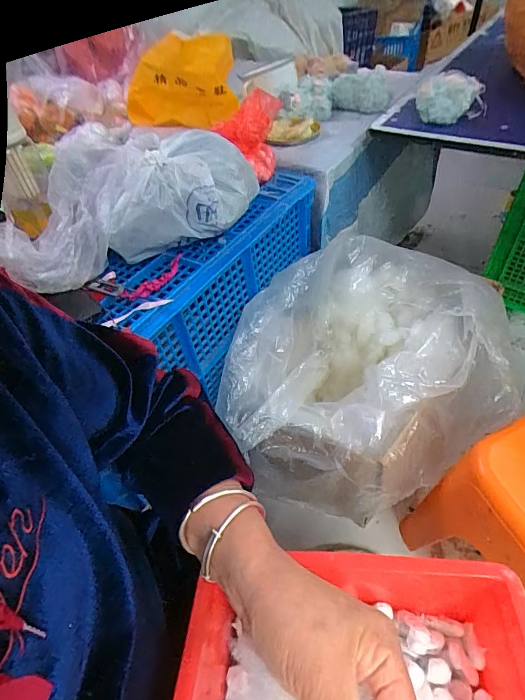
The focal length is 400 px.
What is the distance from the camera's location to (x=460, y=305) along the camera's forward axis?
2.289 ft

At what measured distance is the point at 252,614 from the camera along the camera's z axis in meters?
0.24

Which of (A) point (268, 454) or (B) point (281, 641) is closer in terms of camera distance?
(B) point (281, 641)

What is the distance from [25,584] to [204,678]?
0.19 metres

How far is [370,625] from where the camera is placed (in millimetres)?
230

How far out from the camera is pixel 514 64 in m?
0.73

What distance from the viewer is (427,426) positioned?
26.48 inches

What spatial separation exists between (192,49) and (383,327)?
58.0cm

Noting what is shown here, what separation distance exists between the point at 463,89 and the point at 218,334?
0.64 metres

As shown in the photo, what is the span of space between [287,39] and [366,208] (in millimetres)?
675

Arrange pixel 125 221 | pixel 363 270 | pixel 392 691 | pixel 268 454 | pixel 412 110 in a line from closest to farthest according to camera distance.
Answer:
1. pixel 392 691
2. pixel 125 221
3. pixel 268 454
4. pixel 363 270
5. pixel 412 110

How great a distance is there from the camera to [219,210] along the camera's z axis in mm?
562

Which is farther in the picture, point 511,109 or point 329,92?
point 329,92

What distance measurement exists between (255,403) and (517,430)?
0.39m

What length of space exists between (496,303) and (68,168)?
73.7 centimetres

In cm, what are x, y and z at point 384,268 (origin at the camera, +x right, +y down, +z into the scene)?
(22.8, -15.2, 74.8)

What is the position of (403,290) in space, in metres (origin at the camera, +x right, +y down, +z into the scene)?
(0.255, -0.107, 0.723)

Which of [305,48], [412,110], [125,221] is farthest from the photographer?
[305,48]

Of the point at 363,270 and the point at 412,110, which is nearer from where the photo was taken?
the point at 363,270

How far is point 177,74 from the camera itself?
72.3cm

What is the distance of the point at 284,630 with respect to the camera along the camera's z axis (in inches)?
8.66

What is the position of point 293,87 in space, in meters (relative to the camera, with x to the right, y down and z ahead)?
(0.066, -0.555, 0.849)

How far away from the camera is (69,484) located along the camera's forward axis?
0.900 feet
